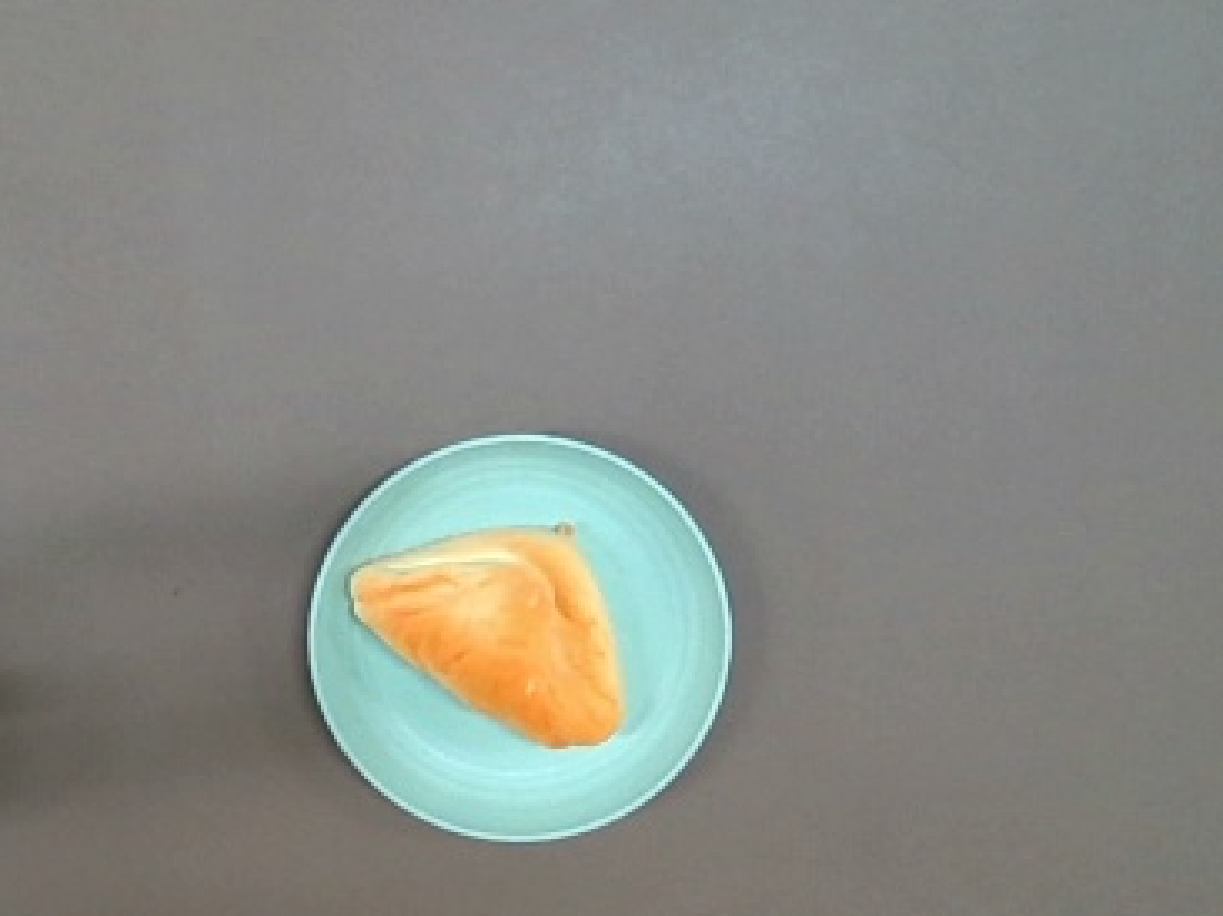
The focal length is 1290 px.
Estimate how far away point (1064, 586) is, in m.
0.62
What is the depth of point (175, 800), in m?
0.66
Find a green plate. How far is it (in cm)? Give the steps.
Pixel: (412, 740)
Endpoints: (309, 638), (730, 638)
Span in the image = 730 - 309 = 421 px
Real span ≈ 20.2 cm
Distance = focal length * real span / span in the image = 1290 * 20.2 / 421 = 61.9 cm
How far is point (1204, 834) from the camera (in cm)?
64.2
